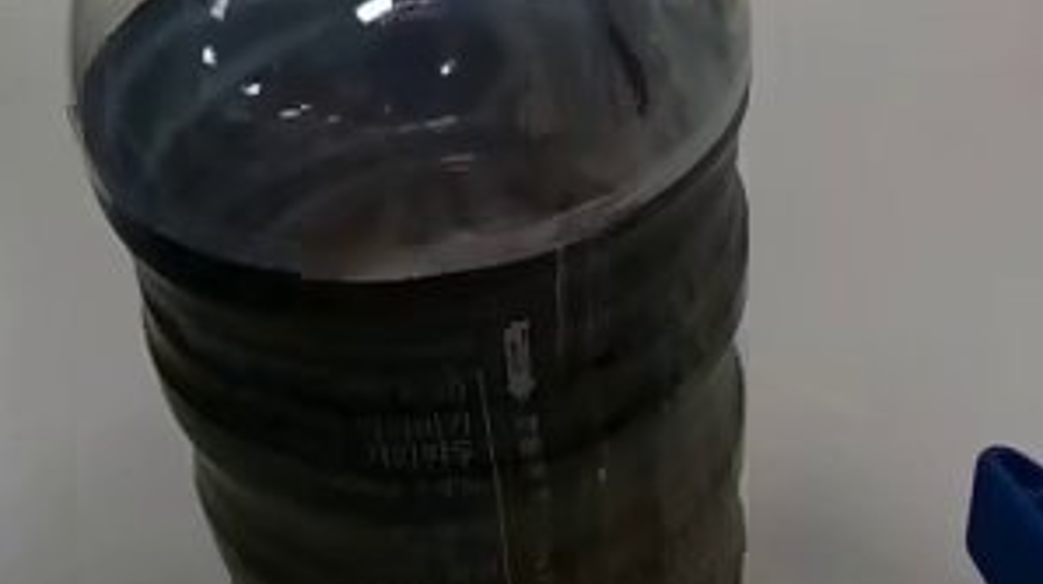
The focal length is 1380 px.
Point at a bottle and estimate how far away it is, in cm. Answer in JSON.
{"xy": [414, 99], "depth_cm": 11.4}
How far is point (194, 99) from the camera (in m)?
0.117
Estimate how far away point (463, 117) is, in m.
0.114
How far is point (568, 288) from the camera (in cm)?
12.1
